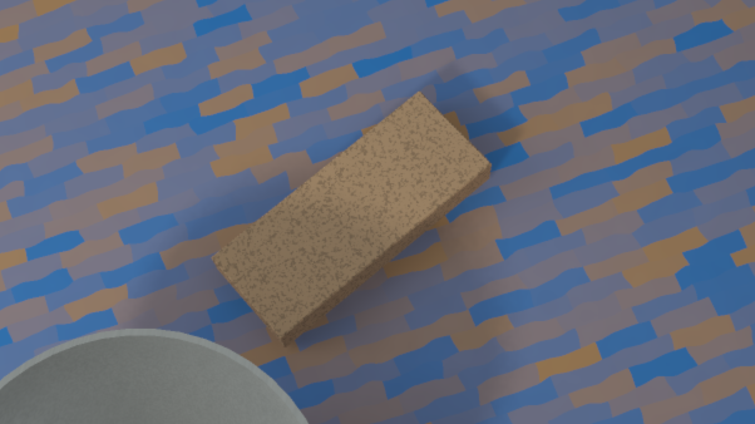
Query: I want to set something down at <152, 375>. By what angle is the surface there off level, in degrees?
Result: 58
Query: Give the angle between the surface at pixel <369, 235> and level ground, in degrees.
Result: 0
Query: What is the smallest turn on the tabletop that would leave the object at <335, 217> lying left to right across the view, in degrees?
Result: 41
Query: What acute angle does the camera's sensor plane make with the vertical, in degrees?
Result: 69
